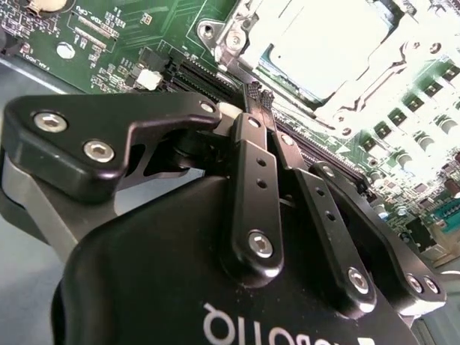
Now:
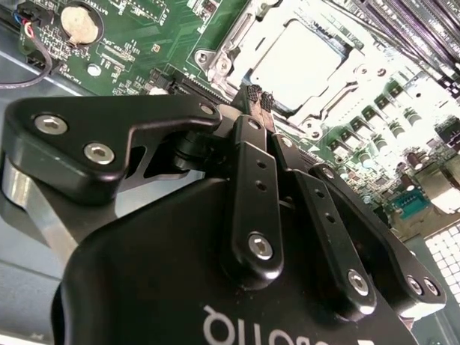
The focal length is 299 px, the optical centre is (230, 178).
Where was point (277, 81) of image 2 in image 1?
[305, 60]
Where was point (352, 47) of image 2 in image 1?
[403, 12]
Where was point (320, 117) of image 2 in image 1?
[355, 109]
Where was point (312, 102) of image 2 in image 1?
[346, 88]
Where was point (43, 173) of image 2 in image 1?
moved
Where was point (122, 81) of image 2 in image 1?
[103, 65]
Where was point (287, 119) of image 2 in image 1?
[313, 111]
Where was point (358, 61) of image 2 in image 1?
[409, 32]
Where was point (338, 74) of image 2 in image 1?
[382, 50]
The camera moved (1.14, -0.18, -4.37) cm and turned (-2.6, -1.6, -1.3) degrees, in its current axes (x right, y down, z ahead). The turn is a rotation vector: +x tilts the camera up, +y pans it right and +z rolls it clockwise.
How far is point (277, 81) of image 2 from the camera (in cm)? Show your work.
In image 1: (305, 60)
Lens distortion: small
Corrected for the turn = (305, 60) rotated by (2.6, 1.6, 1.3) degrees = (318, 45)
Parallax in x = 318 − 277 = 41 px
Pixels from centre = 318 − 230 = 88 px
Depth = (focal length × move right − pixels from centre × move ahead) ÷ parallax = (299 × 1.14 − 88 × (-4.37)) ÷ 41 = (340.86 − (-384.56)) ÷ 41 = 725.42 ÷ 41 = 17.7 cm
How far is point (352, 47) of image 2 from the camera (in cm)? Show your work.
In image 1: (403, 12)
Lens distortion: small
Corrected for the turn = (403, 12) rotated by (2.6, 1.6, 1.3) degrees = (423, -5)
Parallax in x = 423 − 352 = 71 px
Pixels from centre = 423 − 230 = 193 px
Depth = (focal length × move right − pixels from centre × move ahead) ÷ parallax = (299 × 1.14 − 193 × (-4.37)) ÷ 71 = (340.86 − (-843.41)) ÷ 71 = 1184.27 ÷ 71 = 16.7 cm
